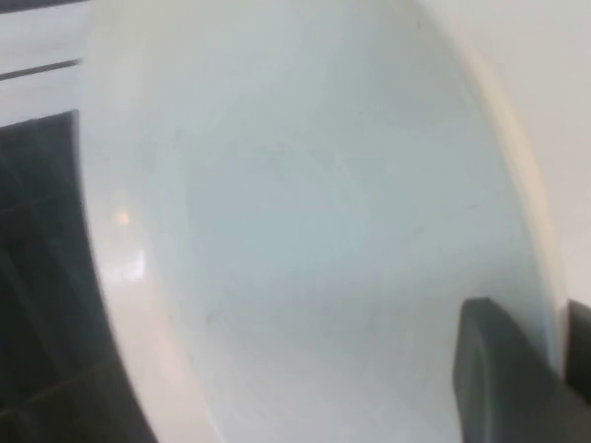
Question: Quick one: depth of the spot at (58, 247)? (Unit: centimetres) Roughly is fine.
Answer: Along the camera's viewing axis, the spot at (58, 247) is 41 cm out.

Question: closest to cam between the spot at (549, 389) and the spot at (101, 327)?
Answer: Between the spot at (101, 327) and the spot at (549, 389), the nearer to the camera turns out to be the spot at (549, 389).

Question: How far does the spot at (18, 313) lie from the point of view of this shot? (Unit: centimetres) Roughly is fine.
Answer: The camera sees the spot at (18, 313) at a depth of 37 cm.

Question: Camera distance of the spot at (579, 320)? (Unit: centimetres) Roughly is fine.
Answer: The estimated depth of the spot at (579, 320) from the camera is 10 cm.

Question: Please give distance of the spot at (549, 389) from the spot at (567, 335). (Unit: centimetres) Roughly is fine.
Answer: The 3D distance between the spot at (549, 389) and the spot at (567, 335) comes to 3 cm.

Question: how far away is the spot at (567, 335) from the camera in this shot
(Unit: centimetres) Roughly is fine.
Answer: The z-distance from the camera to the spot at (567, 335) is 11 cm.

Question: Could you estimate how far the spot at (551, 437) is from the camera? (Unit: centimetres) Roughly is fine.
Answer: The spot at (551, 437) appears at a camera distance of 7 cm.

